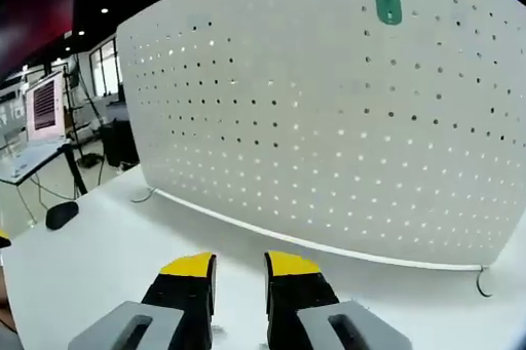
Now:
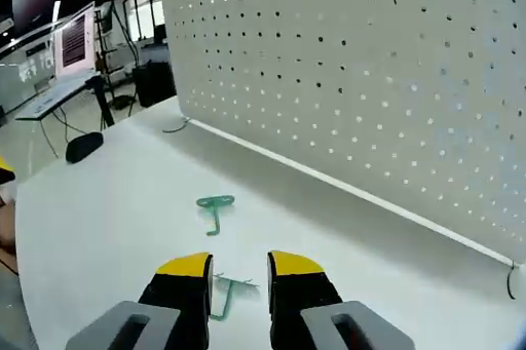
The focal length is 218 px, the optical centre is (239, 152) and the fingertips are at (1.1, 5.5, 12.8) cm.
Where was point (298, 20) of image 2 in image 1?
[252, 85]
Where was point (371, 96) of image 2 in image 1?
[324, 150]
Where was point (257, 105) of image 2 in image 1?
[220, 167]
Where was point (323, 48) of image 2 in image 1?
[276, 111]
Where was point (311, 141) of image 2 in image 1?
[274, 196]
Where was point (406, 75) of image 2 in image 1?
[355, 126]
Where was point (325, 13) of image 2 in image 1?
[275, 77]
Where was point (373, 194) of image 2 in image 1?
[337, 247]
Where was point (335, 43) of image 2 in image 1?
[287, 105]
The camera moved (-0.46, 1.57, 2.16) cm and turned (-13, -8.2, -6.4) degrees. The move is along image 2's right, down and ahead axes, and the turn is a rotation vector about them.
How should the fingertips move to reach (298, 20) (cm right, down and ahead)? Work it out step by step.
Same point in image 1: (252, 85)
Lens distortion: too large to triangulate
Depth by eye: about 19.3 cm
Right of the camera: about 6.2 cm
Down from the camera: about -14.0 cm
Offset = (right, down, depth) - fingertips = (6.2, -14.0, 19.3) - (1.1, 5.5, 12.8) = (5.1, -19.5, 6.5) cm
Between the fingers? no
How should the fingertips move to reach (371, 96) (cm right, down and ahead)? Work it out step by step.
Same point in image 1: (324, 150)
Lens distortion: too large to triangulate
Depth by eye: about 18.4 cm
Right of the camera: about 13.2 cm
Down from the camera: about -5.5 cm
Offset = (right, down, depth) - fingertips = (13.2, -5.5, 18.4) - (1.1, 5.5, 12.8) = (12.1, -11.0, 5.6) cm
Between the fingers? no
